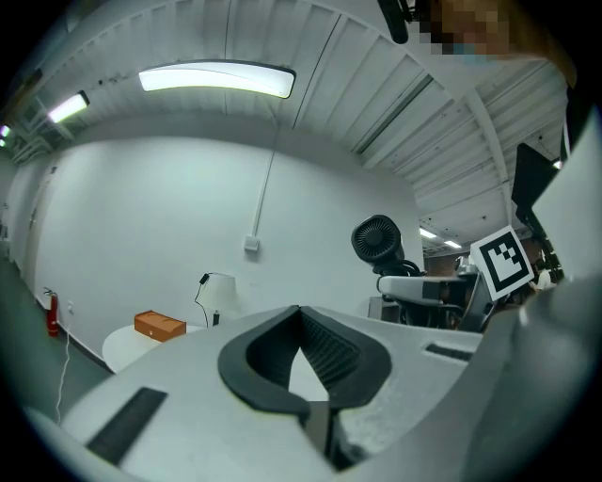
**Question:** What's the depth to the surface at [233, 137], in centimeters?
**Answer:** about 106.5 centimeters

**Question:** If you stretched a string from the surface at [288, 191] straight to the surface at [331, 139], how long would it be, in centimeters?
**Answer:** about 92.6 centimeters

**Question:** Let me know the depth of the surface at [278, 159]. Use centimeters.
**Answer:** about 114.3 centimeters

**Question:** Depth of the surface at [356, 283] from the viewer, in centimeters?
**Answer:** about 110.9 centimeters

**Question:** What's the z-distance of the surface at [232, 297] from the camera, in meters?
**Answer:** about 0.683 meters

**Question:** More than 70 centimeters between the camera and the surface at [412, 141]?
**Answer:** yes

